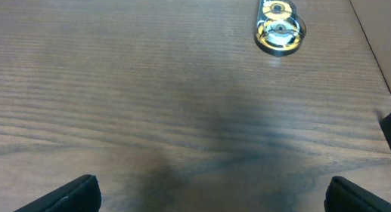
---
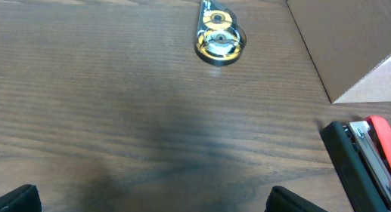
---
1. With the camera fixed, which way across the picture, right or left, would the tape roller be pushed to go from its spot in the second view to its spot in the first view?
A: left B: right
B
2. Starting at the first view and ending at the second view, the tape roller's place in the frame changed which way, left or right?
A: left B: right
A
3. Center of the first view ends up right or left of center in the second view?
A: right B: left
B
